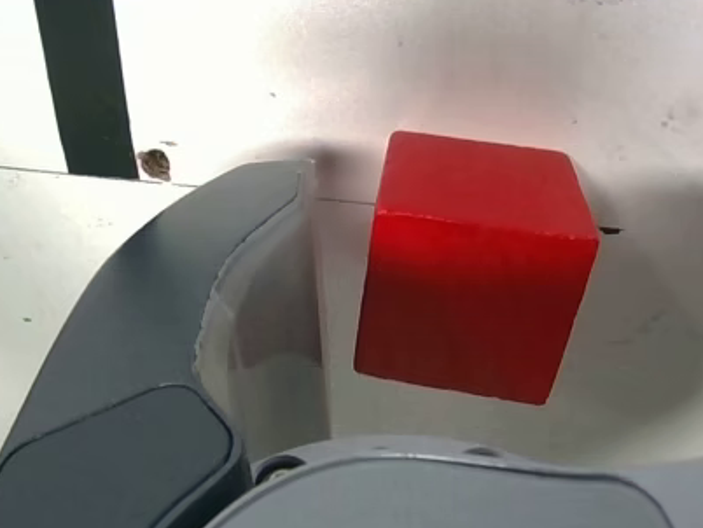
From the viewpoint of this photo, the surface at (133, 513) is 65 mm away.
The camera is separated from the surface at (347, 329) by 188 mm.
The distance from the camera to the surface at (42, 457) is 71 mm.
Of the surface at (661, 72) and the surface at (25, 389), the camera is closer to the surface at (661, 72).
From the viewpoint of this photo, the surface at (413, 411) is 200 mm away.
